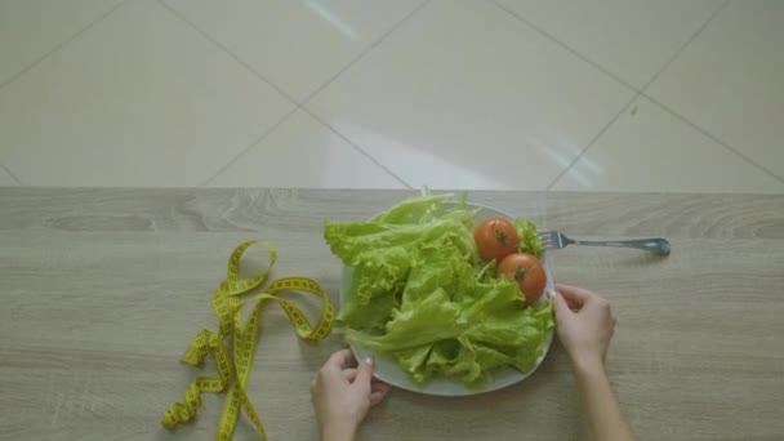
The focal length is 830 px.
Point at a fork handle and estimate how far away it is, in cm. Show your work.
Location: (635, 243)
Opposite edges: (574, 241), (668, 245)
Span in the image = √((668 − 574)² + (245 − 241)²) = 94 px
Actual span ≈ 12.3 cm
Distance from the camera = focal length × actual span ÷ span in the image = 830 × 12.3 ÷ 94 = 108.6 cm
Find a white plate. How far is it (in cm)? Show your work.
Location: (449, 383)
Opposite edges: (374, 373), (549, 295)
Span in the image = √((549 − 374)² + (373 − 295)²) = 192 px
Actual span ≈ 22.6 cm
Distance from the camera = focal length × actual span ÷ span in the image = 830 × 22.6 ÷ 192 = 97.7 cm
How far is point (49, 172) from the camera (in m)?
1.46
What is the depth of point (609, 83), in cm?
154.5
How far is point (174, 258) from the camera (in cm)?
109.8
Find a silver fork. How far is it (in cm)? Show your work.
Location: (636, 243)
Opposite edges: (539, 236), (668, 246)
Span in the image = √((668 − 539)² + (246 − 236)²) = 129 px
Actual span ≈ 16.7 cm
Distance from the camera = focal length × actual span ÷ span in the image = 830 × 16.7 ÷ 129 = 107.4 cm
